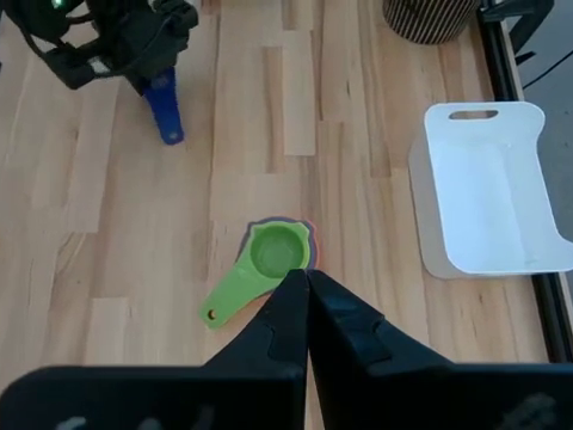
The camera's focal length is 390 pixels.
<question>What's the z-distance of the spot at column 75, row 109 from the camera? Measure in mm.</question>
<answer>525 mm</answer>
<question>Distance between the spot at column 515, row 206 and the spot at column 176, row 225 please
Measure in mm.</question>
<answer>421 mm</answer>
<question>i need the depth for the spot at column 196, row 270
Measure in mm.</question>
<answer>460 mm</answer>
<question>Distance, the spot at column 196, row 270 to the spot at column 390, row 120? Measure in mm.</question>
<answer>325 mm</answer>
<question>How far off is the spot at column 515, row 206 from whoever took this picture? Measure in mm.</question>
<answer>489 mm</answer>
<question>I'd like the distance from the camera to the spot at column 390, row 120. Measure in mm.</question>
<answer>533 mm</answer>
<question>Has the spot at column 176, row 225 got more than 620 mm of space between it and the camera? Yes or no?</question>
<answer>no</answer>
